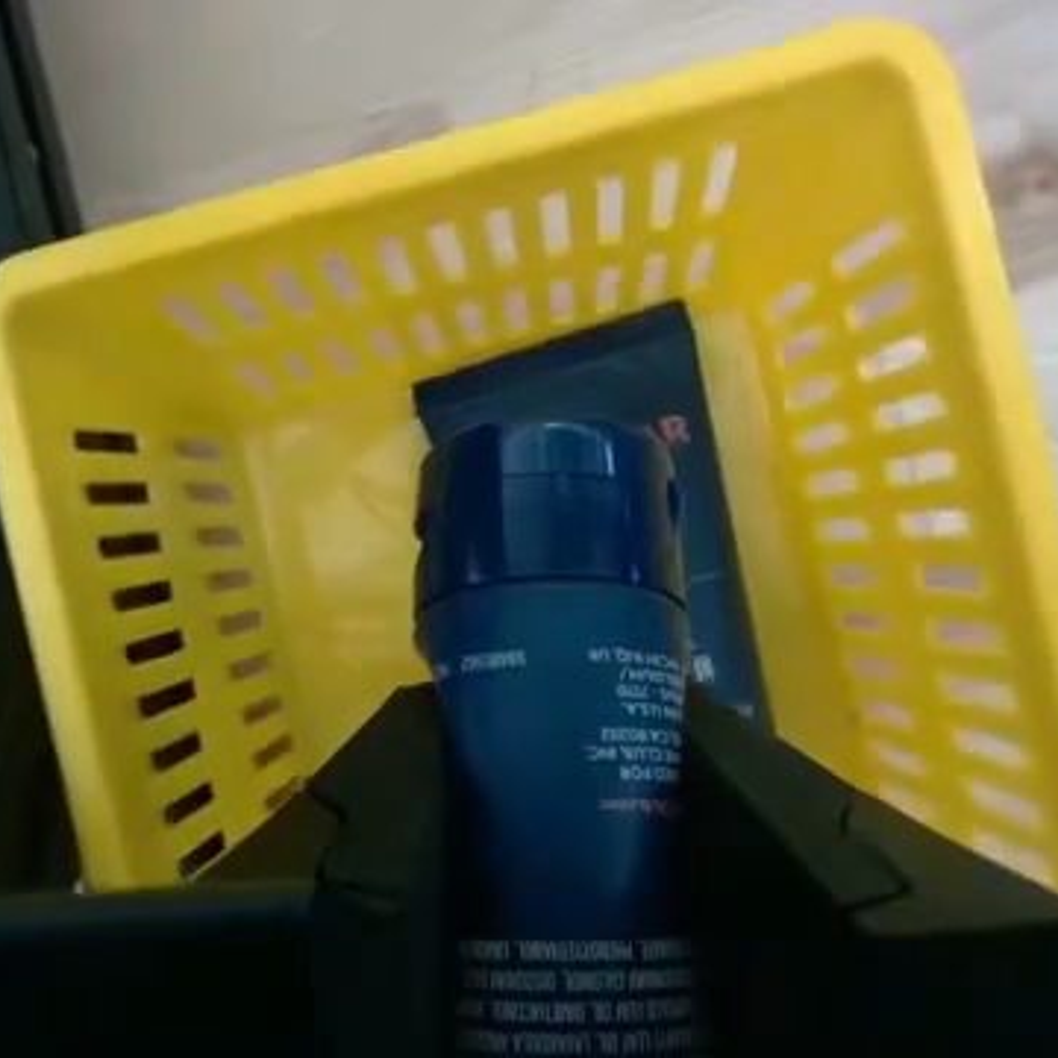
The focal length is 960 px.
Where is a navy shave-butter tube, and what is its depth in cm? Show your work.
Location: (551, 568)
Opposite edges: (447, 745), (679, 736)
Apparent span = √((679 − 447)² + (745 − 736)²) = 232 px
Actual span ≈ 2.1 cm
Depth = focal length × actual span ÷ apparent span = 960 × 2.1 ÷ 232 = 8.7 cm
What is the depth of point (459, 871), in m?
0.080
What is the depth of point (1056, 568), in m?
0.098
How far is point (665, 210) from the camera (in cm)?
12.3
